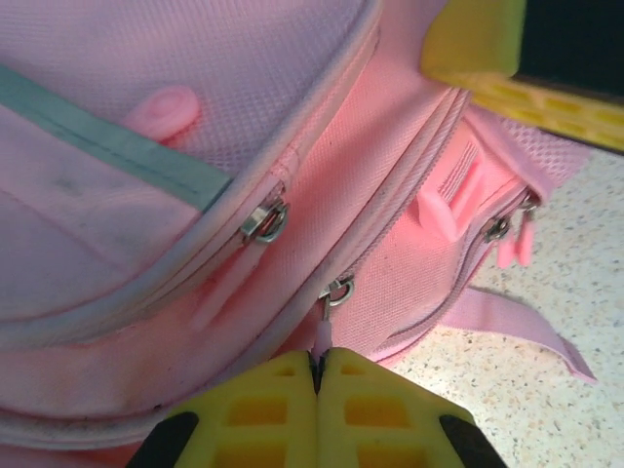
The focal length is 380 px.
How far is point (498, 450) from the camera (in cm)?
21.5
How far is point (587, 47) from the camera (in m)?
0.071
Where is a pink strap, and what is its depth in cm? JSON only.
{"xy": [480, 311], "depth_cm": 21.9}
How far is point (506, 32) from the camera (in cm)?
8.0
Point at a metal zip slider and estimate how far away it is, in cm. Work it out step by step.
Position in the image: (265, 223)
Endpoints: (252, 239), (284, 203)
Size in the image = sqrt((284 - 252)^2 + (239 - 203)^2) = 48 px
Physical size: about 1.1 cm
Depth = focal length * physical size / size in the image = 380 * 1.1 / 48 = 8.7 cm
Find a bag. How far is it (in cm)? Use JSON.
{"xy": [157, 277], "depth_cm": 8.2}
